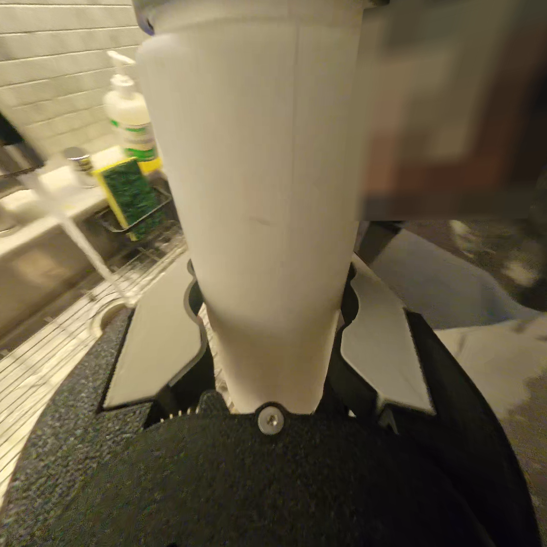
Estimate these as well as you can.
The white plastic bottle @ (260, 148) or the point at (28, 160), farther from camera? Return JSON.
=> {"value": "point at (28, 160)"}
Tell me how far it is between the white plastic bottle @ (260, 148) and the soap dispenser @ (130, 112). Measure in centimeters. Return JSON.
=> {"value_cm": 52.6}
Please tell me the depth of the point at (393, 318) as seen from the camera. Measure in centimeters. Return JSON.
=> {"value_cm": 8.5}
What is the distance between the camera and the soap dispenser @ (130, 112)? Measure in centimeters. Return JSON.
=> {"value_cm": 42.5}
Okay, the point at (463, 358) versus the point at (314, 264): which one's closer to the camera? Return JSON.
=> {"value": "point at (314, 264)"}
